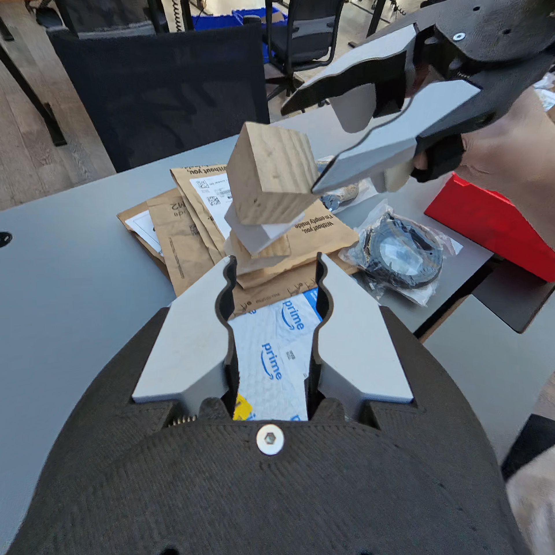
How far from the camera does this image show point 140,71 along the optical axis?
0.517 metres

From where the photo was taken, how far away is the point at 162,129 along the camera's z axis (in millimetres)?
595

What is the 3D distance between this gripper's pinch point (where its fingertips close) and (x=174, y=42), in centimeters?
65.4

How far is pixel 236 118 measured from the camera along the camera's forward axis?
0.655 m

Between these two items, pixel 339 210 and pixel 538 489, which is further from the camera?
pixel 339 210

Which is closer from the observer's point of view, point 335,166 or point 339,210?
point 335,166

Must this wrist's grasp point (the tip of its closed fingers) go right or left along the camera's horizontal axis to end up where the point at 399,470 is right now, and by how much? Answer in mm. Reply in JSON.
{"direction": "right", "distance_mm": 24}

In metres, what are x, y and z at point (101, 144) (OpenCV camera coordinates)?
(-1.348, -1.014, 1.782)

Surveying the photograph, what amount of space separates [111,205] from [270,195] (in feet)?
1.388

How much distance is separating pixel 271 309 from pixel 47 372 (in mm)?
299

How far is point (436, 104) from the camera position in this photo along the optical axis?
13.4 centimetres

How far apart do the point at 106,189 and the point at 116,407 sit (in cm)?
52.7

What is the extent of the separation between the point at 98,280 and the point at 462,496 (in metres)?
0.450

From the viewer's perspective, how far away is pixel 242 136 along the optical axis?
15.6 cm

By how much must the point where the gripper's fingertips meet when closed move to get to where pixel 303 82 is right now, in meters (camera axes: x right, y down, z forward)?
(0.238, -1.793, 2.009)

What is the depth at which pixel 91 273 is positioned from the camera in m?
0.367

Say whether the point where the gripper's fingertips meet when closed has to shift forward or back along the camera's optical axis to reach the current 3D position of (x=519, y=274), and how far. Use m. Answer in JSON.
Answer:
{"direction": "forward", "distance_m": 0.303}

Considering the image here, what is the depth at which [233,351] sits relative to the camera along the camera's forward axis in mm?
76

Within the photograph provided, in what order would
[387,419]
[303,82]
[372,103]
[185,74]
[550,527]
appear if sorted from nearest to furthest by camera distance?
[387,419] → [372,103] → [550,527] → [185,74] → [303,82]

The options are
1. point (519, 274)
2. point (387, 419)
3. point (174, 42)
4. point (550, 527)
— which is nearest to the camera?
point (387, 419)

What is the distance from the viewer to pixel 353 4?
3.892 m

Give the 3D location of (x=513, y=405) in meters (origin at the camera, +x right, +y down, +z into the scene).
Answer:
(0.342, 0.187, 0.338)

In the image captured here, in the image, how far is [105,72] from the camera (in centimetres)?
49.5

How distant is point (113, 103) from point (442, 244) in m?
0.755

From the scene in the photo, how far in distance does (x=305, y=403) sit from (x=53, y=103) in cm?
302.9

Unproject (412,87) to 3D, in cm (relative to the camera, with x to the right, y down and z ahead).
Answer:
(10.6, -14.9, 18.3)

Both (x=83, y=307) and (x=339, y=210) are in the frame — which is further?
(x=339, y=210)
